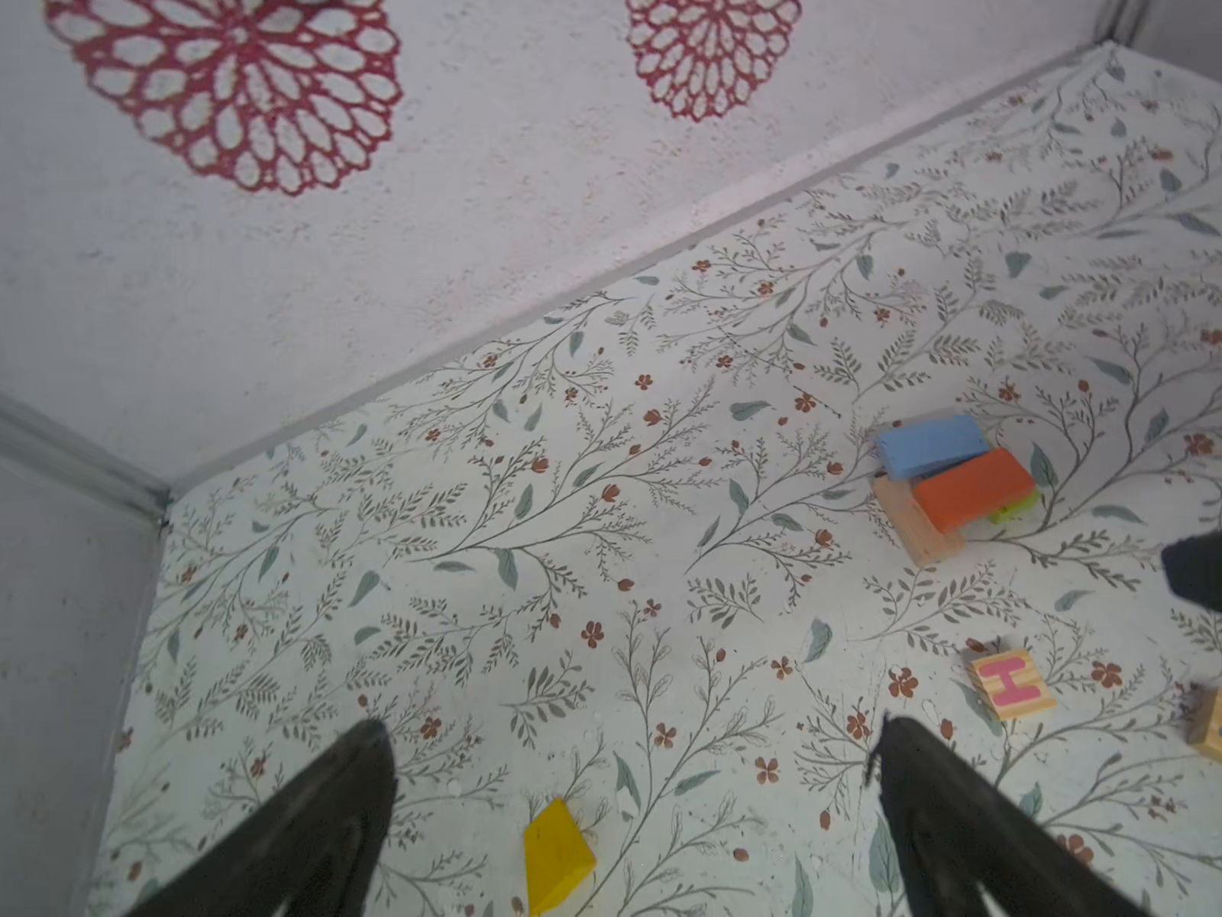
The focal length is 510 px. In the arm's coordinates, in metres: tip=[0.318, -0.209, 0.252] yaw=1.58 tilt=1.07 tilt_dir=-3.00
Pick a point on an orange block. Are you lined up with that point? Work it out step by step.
Orange block: pixel (982, 485)
Spot straight below the gripper: (738, 798)
Error right in the image ≈ 0.172 m
Error up in the image ≈ 0.150 m
Image right, in the arm's axes = (cos(yaw), sin(yaw)) = (cos(1.58), sin(1.58)) = (-0.009, 1.000)
Image up, in the arm's axes = (-sin(yaw), cos(yaw)) = (-1.000, -0.009)
Move = error right × image right + error up × image up = 0.172 × (-0.009, 1.000) + 0.150 × (-1.000, -0.009) = (-0.152, 0.171) m
Goal = tip + move = (0.318, -0.209) + (-0.152, 0.171) = (0.166, -0.038) m
Length of the move = √((-0.152)² + 0.171²) = 0.229 m
Lined up (within 0.02 m)? 0.229 ≥ 0.02, so no
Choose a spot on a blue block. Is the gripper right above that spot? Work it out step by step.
Blue block: pixel (926, 447)
Spot straight below the gripper: (738, 798)
Error right in the image ≈ 0.148 m
Error up in the image ≈ 0.182 m
Image right, in the arm's axes = (cos(yaw), sin(yaw)) = (cos(1.58), sin(1.58)) = (-0.009, 1.000)
Image up, in the arm's axes = (-sin(yaw), cos(yaw)) = (-1.000, -0.009)
Move = error right × image right + error up × image up = 0.148 × (-0.009, 1.000) + 0.182 × (-1.000, -0.009) = (-0.183, 0.146) m
Goal = tip + move = (0.318, -0.209) + (-0.183, 0.146) = (0.135, -0.063) m
Length of the move = √((-0.183)² + 0.146²) = 0.234 m
Lined up (within 0.02 m)? 0.234 ≥ 0.02, so no
